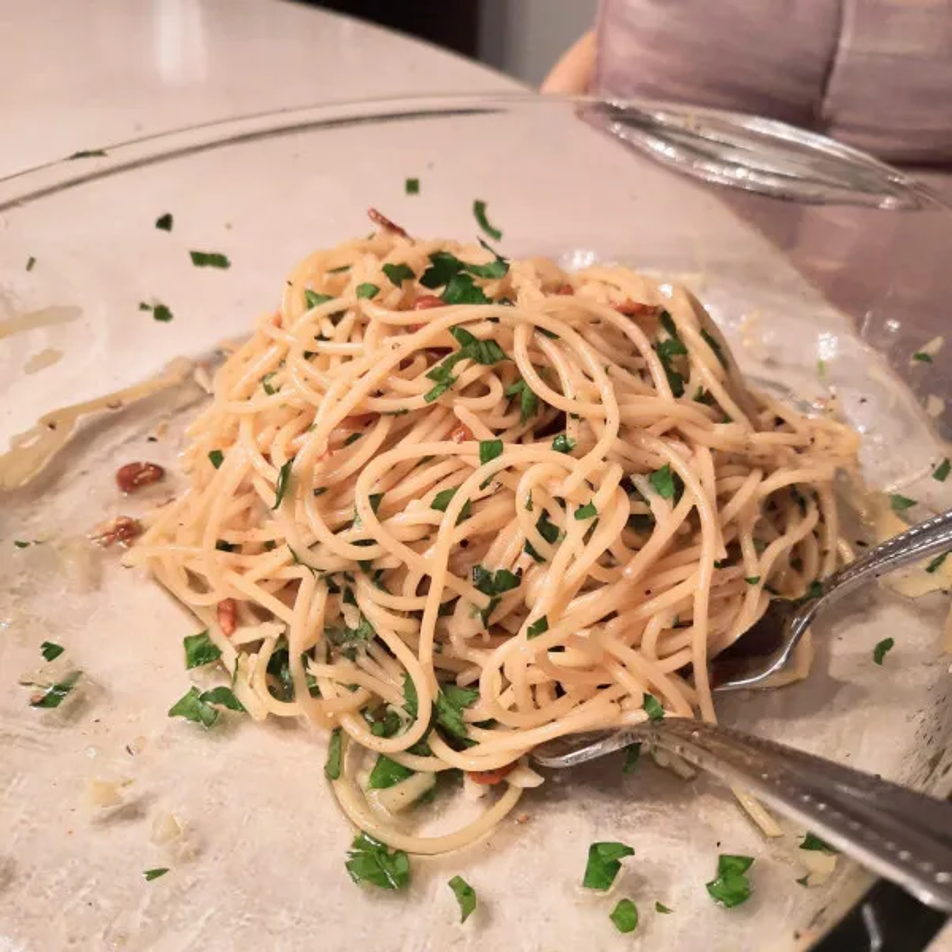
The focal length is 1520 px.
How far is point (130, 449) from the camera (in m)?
0.41
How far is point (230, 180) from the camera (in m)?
0.47
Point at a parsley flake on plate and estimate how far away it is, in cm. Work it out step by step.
Position in the image: (376, 863)
Edge pixels: (349, 849), (408, 879)
Size in pixels = sqrt((408 - 349)^2 + (879 - 849)^2) = 66 px
Actual size ≈ 1.4 cm
Depth = focal length * actual size / size in pixels = 1520 * 1.4 / 66 = 32.2 cm
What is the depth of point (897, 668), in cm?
35.2
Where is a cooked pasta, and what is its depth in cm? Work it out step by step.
Position in the image: (486, 510)
Edge pixels: (137, 560), (854, 452)
Size in pixels = sqrt((854 - 137)^2 + (560 - 452)^2) = 725 px
Actual size ≈ 17.0 cm
Depth = focal length * actual size / size in pixels = 1520 * 17.0 / 725 = 35.6 cm
